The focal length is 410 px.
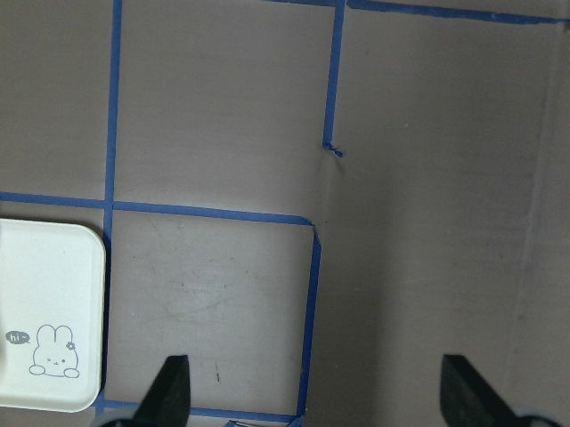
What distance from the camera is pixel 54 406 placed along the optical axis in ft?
1.616

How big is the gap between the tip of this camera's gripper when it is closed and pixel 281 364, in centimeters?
35.0

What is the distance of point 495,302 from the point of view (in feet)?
1.579

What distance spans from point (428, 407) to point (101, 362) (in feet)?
1.287

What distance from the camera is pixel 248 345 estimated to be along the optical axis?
19.17 inches

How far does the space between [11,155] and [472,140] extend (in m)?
0.519

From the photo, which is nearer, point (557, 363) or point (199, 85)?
point (199, 85)

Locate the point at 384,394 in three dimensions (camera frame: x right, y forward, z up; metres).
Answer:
(0.116, 0.493, -0.214)

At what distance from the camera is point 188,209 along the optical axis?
0.470 metres

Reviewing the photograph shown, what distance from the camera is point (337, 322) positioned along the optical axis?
0.484 m

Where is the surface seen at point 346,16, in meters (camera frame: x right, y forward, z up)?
(0.064, 0.449, 0.217)

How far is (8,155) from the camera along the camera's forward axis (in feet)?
1.525

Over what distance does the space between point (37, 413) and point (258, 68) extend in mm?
487

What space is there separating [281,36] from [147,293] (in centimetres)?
32.8

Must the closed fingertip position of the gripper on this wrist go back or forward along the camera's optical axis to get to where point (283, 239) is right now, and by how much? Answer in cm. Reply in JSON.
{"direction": "forward", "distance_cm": 31.4}

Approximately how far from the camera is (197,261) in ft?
1.565

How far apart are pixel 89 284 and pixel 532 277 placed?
51.3 centimetres

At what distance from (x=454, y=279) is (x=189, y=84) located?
0.374 meters

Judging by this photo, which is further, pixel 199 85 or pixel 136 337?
pixel 136 337

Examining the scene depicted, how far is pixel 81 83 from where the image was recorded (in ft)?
1.498

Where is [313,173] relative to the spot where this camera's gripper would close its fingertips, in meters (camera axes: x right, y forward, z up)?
(0.018, 0.306, 0.104)

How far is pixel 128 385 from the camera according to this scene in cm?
49.2

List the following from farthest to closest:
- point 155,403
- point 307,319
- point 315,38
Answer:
point 307,319 → point 315,38 → point 155,403

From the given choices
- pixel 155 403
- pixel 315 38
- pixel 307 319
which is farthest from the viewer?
pixel 307 319

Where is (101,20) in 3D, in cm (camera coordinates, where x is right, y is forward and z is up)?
(-20.2, 45.0, 21.3)

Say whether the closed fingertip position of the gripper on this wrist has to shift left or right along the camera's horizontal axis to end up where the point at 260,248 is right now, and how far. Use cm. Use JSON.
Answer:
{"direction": "left", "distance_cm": 4.3}

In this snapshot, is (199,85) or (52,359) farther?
(52,359)
